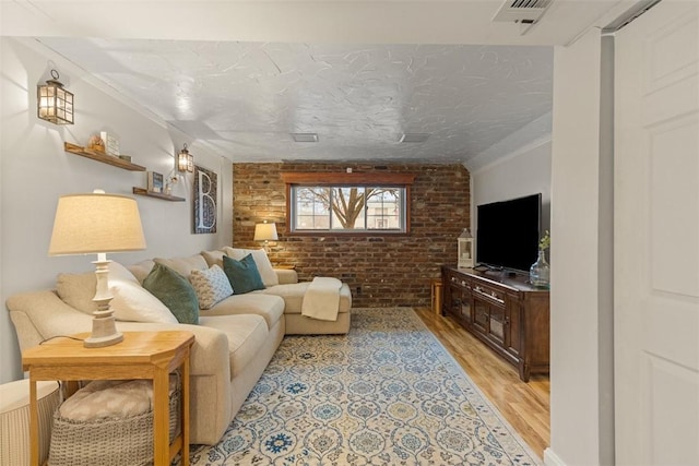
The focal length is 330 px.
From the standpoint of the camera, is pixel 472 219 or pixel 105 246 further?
pixel 472 219

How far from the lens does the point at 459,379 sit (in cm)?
255

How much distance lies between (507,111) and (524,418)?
95.8 inches

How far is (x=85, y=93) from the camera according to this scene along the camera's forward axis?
2.24 metres

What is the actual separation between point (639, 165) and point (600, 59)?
1.53ft

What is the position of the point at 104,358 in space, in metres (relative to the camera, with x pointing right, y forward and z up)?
(-1.01, 1.35, -0.52)

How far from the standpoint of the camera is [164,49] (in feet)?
6.37

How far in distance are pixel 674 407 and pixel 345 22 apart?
1814 mm

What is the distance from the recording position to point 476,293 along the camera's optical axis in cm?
347

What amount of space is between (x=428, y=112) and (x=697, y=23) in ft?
6.68

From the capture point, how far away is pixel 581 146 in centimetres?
140

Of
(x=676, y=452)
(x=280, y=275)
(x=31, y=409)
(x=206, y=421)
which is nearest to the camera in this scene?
(x=676, y=452)

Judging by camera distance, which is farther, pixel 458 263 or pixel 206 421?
pixel 458 263

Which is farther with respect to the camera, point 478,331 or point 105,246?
point 478,331

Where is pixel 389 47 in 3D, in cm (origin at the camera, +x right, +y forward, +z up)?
(23, 191, 108)

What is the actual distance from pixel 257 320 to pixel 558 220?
207 centimetres

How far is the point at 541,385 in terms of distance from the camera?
249 cm

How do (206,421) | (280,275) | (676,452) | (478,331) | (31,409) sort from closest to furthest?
1. (676,452)
2. (31,409)
3. (206,421)
4. (478,331)
5. (280,275)

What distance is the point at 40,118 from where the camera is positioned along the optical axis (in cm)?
187

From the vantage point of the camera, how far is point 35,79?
1860mm

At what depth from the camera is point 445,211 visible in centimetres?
513

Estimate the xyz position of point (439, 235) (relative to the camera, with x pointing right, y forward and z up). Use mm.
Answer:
(1409, 5129, -34)

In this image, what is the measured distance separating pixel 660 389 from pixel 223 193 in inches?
189
